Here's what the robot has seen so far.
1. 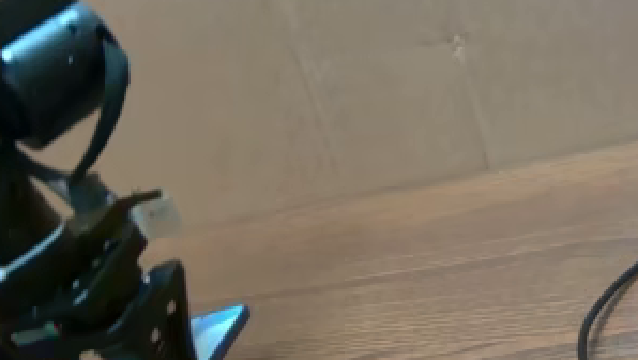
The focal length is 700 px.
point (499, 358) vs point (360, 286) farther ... point (360, 286)
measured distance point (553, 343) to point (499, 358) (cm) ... 3.1
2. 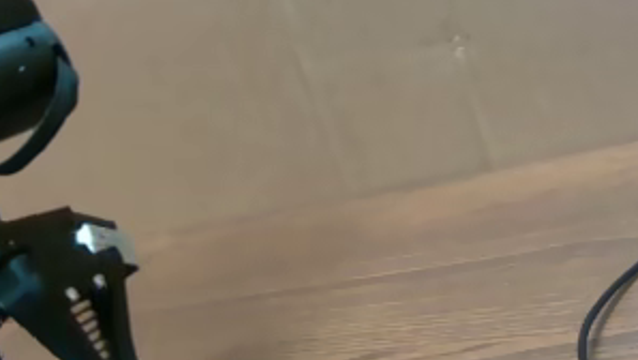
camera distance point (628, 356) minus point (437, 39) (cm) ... -25.5
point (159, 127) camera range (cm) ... 76.1
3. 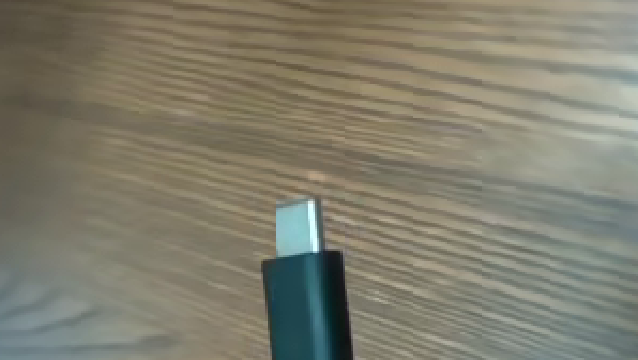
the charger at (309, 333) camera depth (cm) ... 8.8
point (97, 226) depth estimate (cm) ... 31.5
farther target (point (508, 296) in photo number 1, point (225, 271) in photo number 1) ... point (225, 271) in photo number 1
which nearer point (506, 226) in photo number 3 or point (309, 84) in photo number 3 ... point (506, 226) in photo number 3
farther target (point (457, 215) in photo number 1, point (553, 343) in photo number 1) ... point (457, 215) in photo number 1
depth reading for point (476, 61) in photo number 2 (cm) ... 60.5
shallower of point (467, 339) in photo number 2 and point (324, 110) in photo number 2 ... point (467, 339) in photo number 2
